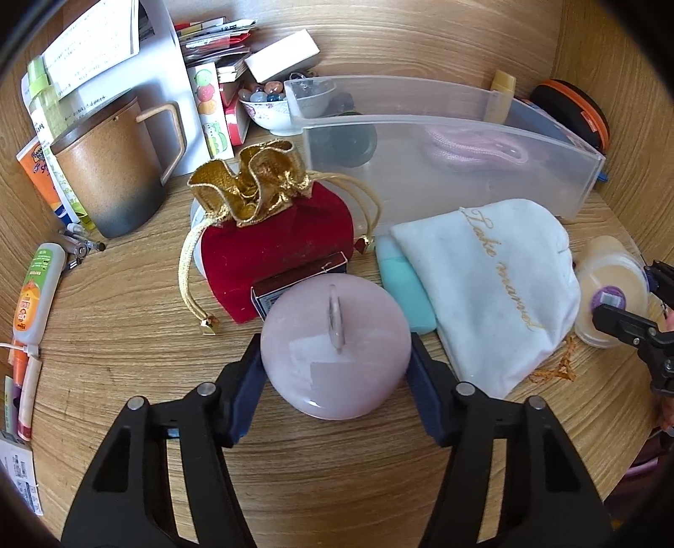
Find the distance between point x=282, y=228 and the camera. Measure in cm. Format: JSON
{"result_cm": 9.1}
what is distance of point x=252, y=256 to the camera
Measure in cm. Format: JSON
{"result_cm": 9.5}
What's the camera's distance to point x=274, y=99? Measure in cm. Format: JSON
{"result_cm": 20.5}
